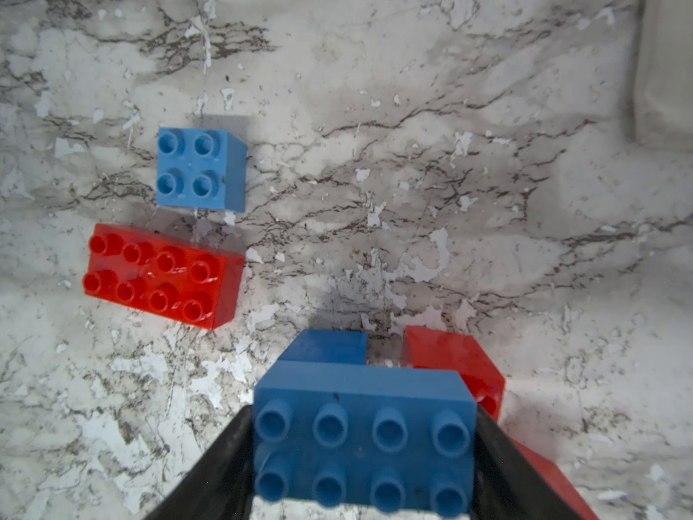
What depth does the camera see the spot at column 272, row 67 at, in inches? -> 5.6
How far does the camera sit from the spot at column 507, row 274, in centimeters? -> 13.4
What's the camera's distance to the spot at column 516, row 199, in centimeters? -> 13.3
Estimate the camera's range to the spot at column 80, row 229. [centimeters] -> 15.7
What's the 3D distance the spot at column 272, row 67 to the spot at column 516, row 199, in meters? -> 0.130
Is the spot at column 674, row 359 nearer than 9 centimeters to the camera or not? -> no
